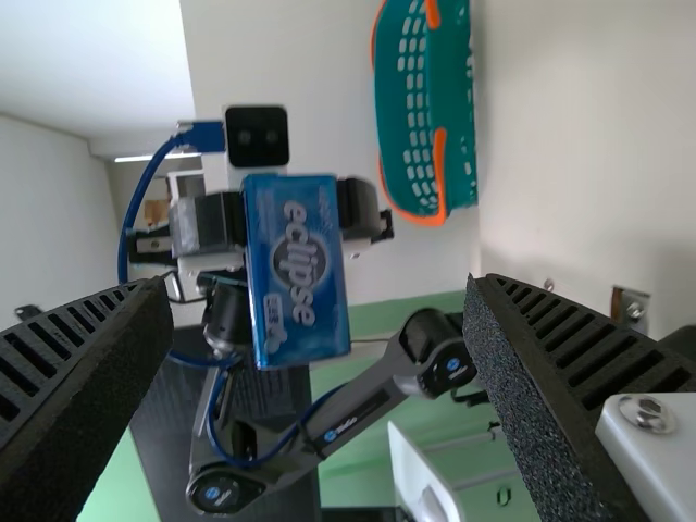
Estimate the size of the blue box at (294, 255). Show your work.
Actual size ≈ 7.6 cm
Edges: (288, 176), (303, 363)
Size in pixels = sqrt((303 - 288)^2 + (363 - 176)^2) = 188 px
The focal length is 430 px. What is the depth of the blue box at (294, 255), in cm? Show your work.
Depth = focal length * actual size / size in pixels = 430 * 7.6 / 188 = 17.4 cm
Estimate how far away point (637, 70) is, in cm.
33.3
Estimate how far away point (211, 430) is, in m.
0.44
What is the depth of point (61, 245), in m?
3.58
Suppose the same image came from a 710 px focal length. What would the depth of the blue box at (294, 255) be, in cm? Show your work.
Depth = focal length * actual size / size in pixels = 710 * 7.6 / 188 = 28.7 cm
